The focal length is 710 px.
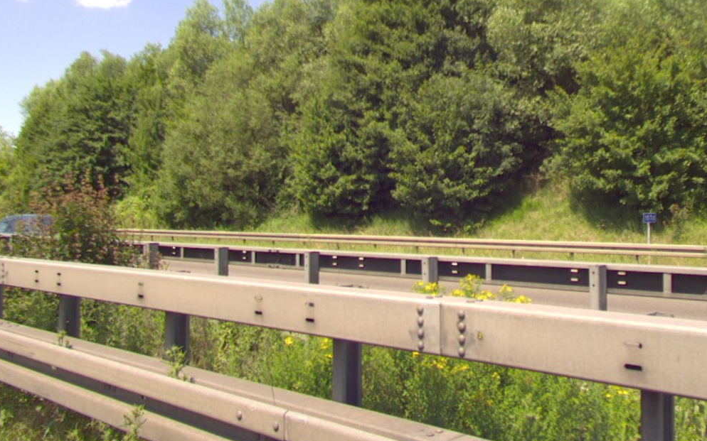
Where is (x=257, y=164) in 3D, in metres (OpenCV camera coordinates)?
(-4.98, -2.87, 37.62)

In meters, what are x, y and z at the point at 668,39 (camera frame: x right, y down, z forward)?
(12.40, -6.93, 26.96)

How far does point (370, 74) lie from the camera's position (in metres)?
31.5

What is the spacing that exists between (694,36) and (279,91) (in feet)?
71.1

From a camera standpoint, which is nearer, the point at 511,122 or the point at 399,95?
the point at 511,122

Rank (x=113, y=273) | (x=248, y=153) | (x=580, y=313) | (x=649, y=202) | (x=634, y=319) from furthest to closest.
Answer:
(x=248, y=153) → (x=649, y=202) → (x=580, y=313) → (x=634, y=319) → (x=113, y=273)

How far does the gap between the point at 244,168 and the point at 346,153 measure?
7695 millimetres

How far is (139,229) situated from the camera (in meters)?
7.56

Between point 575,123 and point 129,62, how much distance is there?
46837mm

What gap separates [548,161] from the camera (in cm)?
2872

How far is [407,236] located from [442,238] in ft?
5.05

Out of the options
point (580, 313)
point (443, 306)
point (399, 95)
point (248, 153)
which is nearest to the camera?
point (580, 313)

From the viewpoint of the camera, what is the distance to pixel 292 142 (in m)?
38.0

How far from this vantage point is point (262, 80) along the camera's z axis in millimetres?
39150

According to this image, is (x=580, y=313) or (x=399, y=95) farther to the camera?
(x=399, y=95)

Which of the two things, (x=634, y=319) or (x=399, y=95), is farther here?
(x=399, y=95)

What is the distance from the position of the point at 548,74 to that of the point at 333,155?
1044 cm

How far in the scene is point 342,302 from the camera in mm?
12118

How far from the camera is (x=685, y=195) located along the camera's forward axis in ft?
76.0

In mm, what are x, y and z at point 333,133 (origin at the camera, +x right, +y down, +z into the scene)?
(-921, -3989, 33364)

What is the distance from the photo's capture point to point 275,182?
124 feet

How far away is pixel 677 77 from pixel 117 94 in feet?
140

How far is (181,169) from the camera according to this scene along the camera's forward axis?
134 feet
